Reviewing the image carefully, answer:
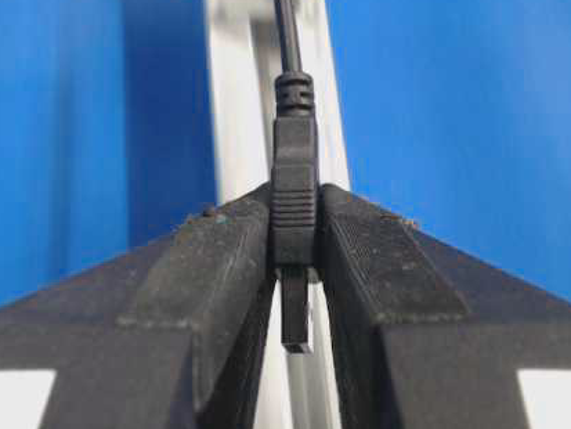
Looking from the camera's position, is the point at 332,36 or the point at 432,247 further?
the point at 332,36

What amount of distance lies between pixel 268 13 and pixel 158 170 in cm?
4.9

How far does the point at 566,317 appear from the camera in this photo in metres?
0.076

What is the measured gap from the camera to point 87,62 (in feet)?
0.757

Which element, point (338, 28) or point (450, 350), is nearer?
point (450, 350)

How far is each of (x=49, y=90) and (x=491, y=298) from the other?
6.67 inches

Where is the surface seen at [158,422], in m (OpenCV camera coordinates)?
(-0.009, 0.015, 0.065)

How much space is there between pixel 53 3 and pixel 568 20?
0.143 meters

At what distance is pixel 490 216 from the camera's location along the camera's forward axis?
0.222 m

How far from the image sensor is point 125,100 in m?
0.227

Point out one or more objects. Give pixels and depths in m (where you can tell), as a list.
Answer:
- wire (293, 144)
- frame bar (232, 111): 0.191 m

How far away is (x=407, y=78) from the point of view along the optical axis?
0.771ft

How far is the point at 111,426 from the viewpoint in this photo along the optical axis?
6.4cm

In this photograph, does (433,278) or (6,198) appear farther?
(6,198)

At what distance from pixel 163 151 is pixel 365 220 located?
110 millimetres

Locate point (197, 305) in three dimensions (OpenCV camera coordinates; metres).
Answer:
(-0.008, 0.008, 0.083)

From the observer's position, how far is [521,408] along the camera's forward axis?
0.066m

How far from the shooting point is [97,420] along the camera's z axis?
0.065m
